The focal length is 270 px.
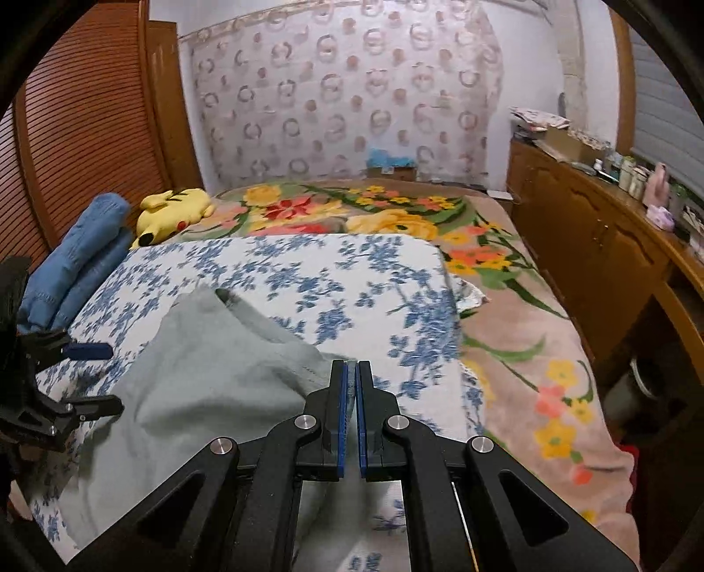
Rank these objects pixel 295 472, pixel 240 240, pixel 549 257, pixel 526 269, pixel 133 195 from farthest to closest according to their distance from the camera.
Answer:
pixel 549 257 → pixel 133 195 → pixel 526 269 → pixel 240 240 → pixel 295 472

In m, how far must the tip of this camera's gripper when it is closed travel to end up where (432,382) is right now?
0.074

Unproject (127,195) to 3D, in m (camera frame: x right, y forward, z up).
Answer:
(-0.942, 0.811, 0.453)

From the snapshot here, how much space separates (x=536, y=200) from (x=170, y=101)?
262.1 centimetres

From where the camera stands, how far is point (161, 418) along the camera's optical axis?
0.130m

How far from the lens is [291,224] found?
96.0 centimetres

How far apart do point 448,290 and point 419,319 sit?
48mm

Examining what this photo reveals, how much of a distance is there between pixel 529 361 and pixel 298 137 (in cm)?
195.9

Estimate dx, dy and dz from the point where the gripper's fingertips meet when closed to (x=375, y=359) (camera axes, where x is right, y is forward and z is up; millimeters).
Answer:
(18, 63, -5)

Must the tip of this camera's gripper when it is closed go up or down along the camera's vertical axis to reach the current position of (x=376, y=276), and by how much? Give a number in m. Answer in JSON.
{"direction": "up", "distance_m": 0.061}

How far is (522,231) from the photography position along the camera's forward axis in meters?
1.527

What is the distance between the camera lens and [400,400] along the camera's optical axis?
0.547 feet

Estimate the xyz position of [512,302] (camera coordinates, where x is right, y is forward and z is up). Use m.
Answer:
(0.395, 0.578, -0.002)

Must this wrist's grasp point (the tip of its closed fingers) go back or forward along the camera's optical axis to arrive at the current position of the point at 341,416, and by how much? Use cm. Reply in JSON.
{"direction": "back", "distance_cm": 4.4}

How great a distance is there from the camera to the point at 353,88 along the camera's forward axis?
1430 millimetres

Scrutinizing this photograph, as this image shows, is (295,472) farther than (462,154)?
No

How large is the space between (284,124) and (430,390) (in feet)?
6.761

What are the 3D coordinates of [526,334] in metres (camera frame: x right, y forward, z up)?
(0.383, 0.503, -0.070)

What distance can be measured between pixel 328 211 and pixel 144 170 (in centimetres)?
89.8

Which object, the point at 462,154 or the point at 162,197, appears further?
the point at 462,154

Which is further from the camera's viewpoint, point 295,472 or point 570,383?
point 570,383

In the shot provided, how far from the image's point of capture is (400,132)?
5.255 feet

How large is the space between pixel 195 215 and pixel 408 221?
88.9 cm

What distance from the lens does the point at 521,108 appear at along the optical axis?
4.145ft

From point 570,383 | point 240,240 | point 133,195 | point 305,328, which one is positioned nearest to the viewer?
point 305,328

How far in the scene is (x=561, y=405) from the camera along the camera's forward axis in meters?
0.364

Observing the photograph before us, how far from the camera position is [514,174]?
1521 mm
